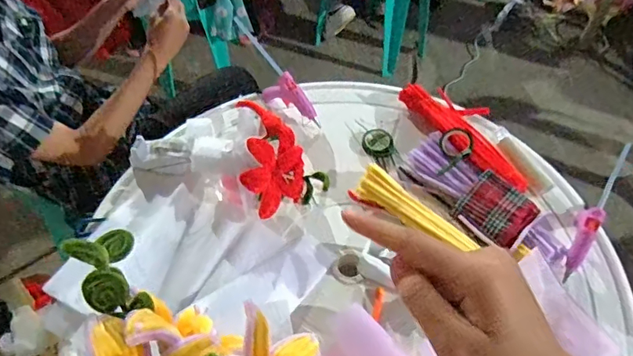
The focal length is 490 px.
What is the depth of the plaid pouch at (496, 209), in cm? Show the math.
Opposite edges: (465, 193), (518, 238)
True size: about 11.7 cm
Size in pixels = sqrt((518 - 465)^2 + (238 - 193)^2) = 70 px
Distance = focal length * true size / size in pixels = 490 * 11.7 / 70 = 81.9 cm
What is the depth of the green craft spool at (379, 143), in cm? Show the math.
Opposite edges: (361, 143), (394, 143)
True size: about 6.3 cm
Size in pixels = 394 - 361 = 33 px
Distance = focal length * true size / size in pixels = 490 * 6.3 / 33 = 93.5 cm
